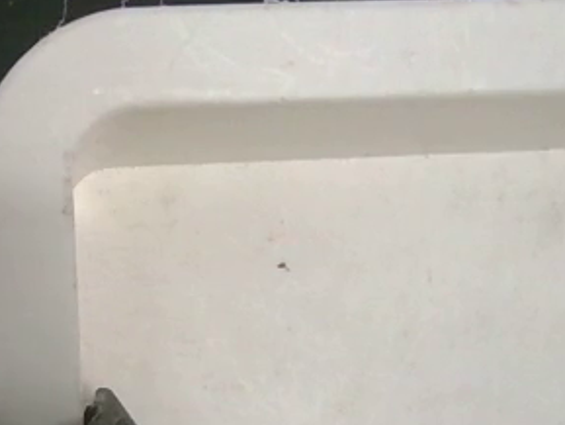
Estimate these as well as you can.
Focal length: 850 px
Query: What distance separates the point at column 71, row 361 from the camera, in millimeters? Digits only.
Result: 121
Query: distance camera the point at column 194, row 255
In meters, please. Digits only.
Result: 0.158
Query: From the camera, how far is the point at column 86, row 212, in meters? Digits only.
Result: 0.153
